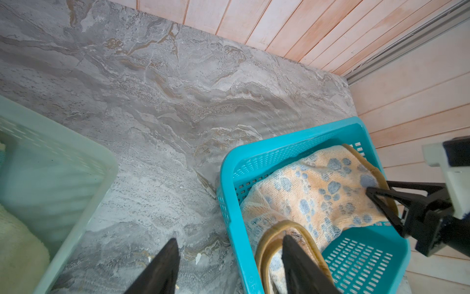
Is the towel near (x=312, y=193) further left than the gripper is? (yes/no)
no

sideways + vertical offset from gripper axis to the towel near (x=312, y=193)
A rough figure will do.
161 mm right and 122 mm down

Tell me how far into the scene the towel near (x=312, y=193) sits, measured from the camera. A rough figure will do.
approx. 316 mm

